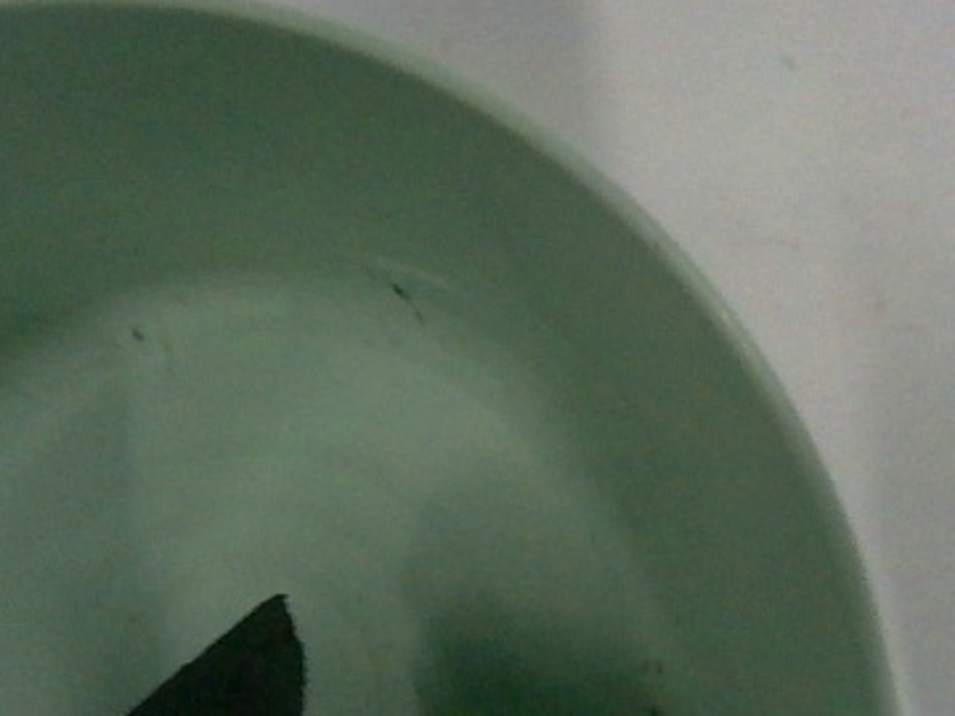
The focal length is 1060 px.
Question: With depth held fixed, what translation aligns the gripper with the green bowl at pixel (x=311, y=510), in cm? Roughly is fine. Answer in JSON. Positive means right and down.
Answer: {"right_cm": -4, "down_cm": 0}

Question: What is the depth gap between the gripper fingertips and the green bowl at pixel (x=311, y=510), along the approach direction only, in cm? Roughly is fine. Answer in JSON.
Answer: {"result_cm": 2}

